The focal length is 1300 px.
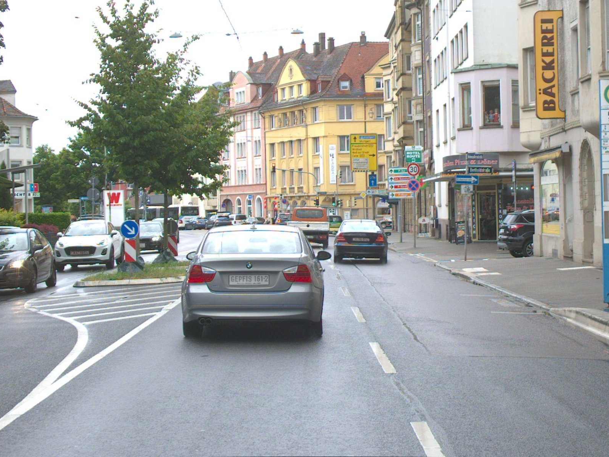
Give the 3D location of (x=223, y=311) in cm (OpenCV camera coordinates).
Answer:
(-93, 95, 1498)

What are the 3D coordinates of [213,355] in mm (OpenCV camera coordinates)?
(-1010, 1403, 14537)

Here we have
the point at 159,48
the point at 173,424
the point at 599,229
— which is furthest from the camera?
the point at 599,229

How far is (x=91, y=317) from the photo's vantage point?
20.7 m

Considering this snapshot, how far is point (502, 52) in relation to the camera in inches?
2199

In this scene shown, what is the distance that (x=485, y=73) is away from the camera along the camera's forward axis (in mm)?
55891

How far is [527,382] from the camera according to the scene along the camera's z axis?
12339 mm

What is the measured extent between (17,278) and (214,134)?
9.69m

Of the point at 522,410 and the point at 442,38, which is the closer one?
the point at 522,410

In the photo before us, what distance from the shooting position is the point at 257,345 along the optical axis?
15435 mm

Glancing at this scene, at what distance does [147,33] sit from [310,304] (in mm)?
17025

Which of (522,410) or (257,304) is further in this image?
(257,304)

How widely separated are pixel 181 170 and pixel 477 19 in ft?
85.2

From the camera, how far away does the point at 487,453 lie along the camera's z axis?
28.1 ft

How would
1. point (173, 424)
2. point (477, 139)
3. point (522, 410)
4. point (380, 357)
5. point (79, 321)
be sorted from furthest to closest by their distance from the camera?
point (477, 139) > point (79, 321) > point (380, 357) > point (522, 410) > point (173, 424)

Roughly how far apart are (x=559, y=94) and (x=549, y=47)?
1.32 meters

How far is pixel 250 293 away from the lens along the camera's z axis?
15053mm

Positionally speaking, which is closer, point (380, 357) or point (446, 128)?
point (380, 357)

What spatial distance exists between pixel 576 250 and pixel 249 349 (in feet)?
77.1

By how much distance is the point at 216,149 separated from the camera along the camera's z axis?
36144 mm

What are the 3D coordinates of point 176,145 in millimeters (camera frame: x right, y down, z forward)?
(-3093, -1981, 31384)

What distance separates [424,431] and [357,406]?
1.45 m

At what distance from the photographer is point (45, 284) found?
28988 millimetres
